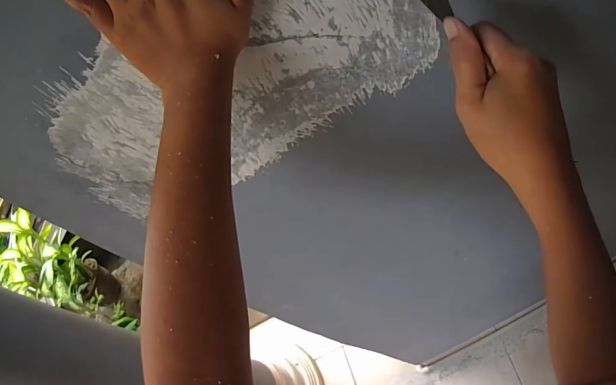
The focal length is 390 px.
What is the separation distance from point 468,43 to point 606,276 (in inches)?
7.99

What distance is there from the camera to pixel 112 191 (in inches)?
13.75

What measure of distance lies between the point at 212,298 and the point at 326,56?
0.686ft

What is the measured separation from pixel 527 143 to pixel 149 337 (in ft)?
0.899

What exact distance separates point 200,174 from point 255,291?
0.386 metres

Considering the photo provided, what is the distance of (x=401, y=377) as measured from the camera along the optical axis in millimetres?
1321

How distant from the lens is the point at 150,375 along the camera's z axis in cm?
22.7

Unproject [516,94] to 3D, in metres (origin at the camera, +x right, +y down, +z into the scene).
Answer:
(0.126, -0.063, 0.205)

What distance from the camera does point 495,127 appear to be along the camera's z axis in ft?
0.710

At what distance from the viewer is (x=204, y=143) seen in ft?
0.791

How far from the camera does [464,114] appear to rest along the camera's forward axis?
0.230 metres

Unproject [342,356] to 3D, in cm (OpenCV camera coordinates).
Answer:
(14.3, 68.7, 151.1)

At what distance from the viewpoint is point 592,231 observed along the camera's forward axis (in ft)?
0.721

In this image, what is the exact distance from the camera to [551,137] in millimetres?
207

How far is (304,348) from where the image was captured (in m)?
1.610

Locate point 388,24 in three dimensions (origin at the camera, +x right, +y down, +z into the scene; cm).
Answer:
(6.5, -14.2, 29.6)

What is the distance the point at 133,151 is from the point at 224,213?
0.441 feet

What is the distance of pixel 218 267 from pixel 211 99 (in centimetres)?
11.0
